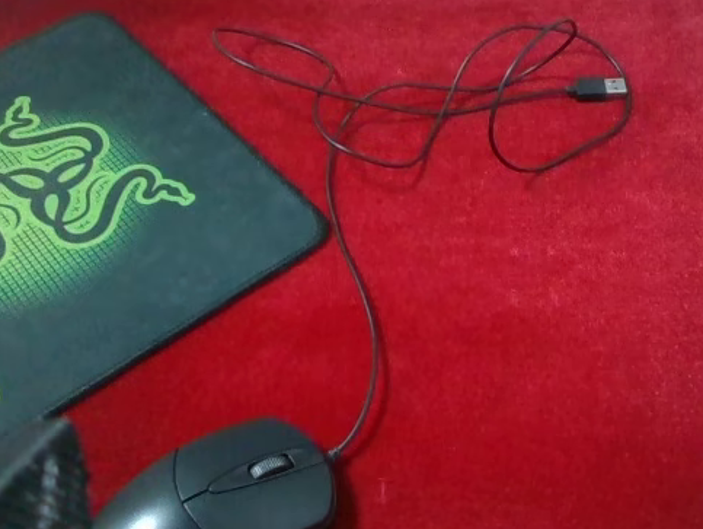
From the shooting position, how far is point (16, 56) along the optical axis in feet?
1.92

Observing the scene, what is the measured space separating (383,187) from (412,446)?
160 mm

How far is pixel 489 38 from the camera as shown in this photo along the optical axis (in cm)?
52.3

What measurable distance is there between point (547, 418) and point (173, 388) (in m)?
0.17

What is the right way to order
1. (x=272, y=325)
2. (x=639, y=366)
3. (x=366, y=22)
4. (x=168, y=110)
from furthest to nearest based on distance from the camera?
(x=366, y=22), (x=168, y=110), (x=272, y=325), (x=639, y=366)

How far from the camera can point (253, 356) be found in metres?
0.43

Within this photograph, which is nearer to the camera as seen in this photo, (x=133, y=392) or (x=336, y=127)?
(x=133, y=392)

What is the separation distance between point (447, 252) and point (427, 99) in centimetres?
12.1

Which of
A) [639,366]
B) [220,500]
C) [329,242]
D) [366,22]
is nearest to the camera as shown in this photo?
[220,500]

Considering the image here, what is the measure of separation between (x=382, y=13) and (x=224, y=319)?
258 mm

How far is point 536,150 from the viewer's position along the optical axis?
496 millimetres

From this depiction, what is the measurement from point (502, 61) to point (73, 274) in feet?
0.94

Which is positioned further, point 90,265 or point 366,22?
point 366,22

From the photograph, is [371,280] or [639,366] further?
[371,280]

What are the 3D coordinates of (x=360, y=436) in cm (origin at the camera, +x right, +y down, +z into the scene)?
(0.4, 7.7, 39.4)

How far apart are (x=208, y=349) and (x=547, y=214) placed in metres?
0.19

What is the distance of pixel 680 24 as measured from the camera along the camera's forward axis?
555 millimetres

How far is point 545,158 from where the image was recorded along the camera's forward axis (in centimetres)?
49.2

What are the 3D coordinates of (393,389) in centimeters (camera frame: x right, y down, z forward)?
(2.0, 5.8, 40.7)

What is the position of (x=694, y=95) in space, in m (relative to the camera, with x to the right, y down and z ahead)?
(0.203, -0.100, 0.513)

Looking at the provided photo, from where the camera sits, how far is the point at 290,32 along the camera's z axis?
582 millimetres

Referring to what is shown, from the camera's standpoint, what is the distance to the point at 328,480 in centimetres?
36.5

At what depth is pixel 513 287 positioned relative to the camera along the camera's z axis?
1.436 feet
